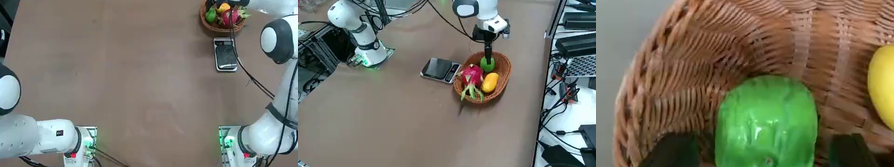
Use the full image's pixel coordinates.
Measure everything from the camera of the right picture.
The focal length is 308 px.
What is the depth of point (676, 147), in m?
0.118
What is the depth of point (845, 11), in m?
0.223
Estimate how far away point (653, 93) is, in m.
0.183
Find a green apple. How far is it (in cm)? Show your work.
Pixel: (765, 141)
Opposite edges: (714, 139), (814, 146)
Size in pixels = √((814 − 714)² + (146 − 139)²) = 100 px
Physical size ≈ 5.7 cm
Distance from the camera = focal length × physical size / size in pixels = 308 × 5.7 / 100 = 17.6 cm
